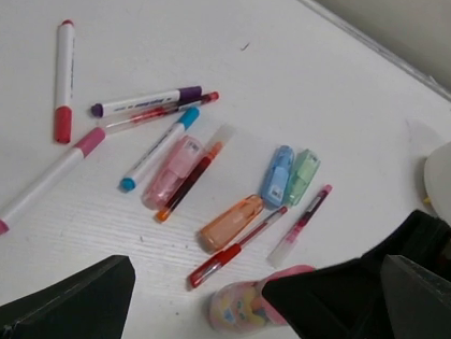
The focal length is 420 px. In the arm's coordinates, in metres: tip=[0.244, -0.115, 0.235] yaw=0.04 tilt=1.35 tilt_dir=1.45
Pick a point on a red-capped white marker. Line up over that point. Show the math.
Red-capped white marker: pixel (63, 78)
Spot straight below the gripper: (91, 337)
Gap right in the image ≈ -0.062 m
Gap up in the image ≈ 0.214 m
Image right, in the arm's axes = (cos(yaw), sin(yaw)) = (cos(0.04), sin(0.04)) = (0.999, 0.040)
Image up, in the arm's axes = (-sin(yaw), cos(yaw)) = (-0.040, 0.999)
Move = gap right × image right + gap up × image up = -0.062 × (0.999, 0.040) + 0.214 × (-0.040, 0.999) = (-0.070, 0.211) m
Goal = tip + move = (0.244, -0.115) + (-0.070, 0.211) = (0.174, 0.096) m
Length of the move = √((-0.070)² + 0.211²) = 0.222 m
Lined up already (within 0.02 m)? 0.222 ≥ 0.02, so no
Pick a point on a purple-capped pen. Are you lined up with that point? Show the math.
Purple-capped pen: pixel (146, 101)
Spot straight below the gripper: (91, 337)
Gap right in the image ≈ 0.012 m
Gap up in the image ≈ 0.222 m
Image right, in the arm's axes = (cos(yaw), sin(yaw)) = (cos(0.04), sin(0.04)) = (0.999, 0.040)
Image up, in the arm's axes = (-sin(yaw), cos(yaw)) = (-0.040, 0.999)
Move = gap right × image right + gap up × image up = 0.012 × (0.999, 0.040) + 0.222 × (-0.040, 0.999) = (0.003, 0.222) m
Goal = tip + move = (0.244, -0.115) + (0.003, 0.222) = (0.247, 0.107) m
Length of the move = √(0.003² + 0.222²) = 0.222 m
Lined up (within 0.02 m)? 0.222 ≥ 0.02, so no
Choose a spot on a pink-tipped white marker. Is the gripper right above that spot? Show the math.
Pink-tipped white marker: pixel (44, 180)
Spot straight below the gripper: (91, 337)
Gap right in the image ≈ -0.057 m
Gap up in the image ≈ 0.114 m
Image right, in the arm's axes = (cos(yaw), sin(yaw)) = (cos(0.04), sin(0.04)) = (0.999, 0.040)
Image up, in the arm's axes = (-sin(yaw), cos(yaw)) = (-0.040, 0.999)
Move = gap right × image right + gap up × image up = -0.057 × (0.999, 0.040) + 0.114 × (-0.040, 0.999) = (-0.062, 0.112) m
Goal = tip + move = (0.244, -0.115) + (-0.062, 0.112) = (0.182, -0.003) m
Length of the move = √((-0.062)² + 0.112²) = 0.128 m
Lined up (within 0.02 m)? 0.128 ≥ 0.02, so no
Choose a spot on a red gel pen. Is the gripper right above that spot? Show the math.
Red gel pen: pixel (237, 246)
Spot straight below the gripper: (91, 337)
Gap right in the image ≈ 0.123 m
Gap up in the image ≈ 0.097 m
Image right, in the arm's axes = (cos(yaw), sin(yaw)) = (cos(0.04), sin(0.04)) = (0.999, 0.040)
Image up, in the arm's axes = (-sin(yaw), cos(yaw)) = (-0.040, 0.999)
Move = gap right × image right + gap up × image up = 0.123 × (0.999, 0.040) + 0.097 × (-0.040, 0.999) = (0.119, 0.102) m
Goal = tip + move = (0.244, -0.115) + (0.119, 0.102) = (0.363, -0.013) m
Length of the move = √(0.119² + 0.102²) = 0.157 m
Lined up (within 0.02 m)? 0.157 ≥ 0.02, so no
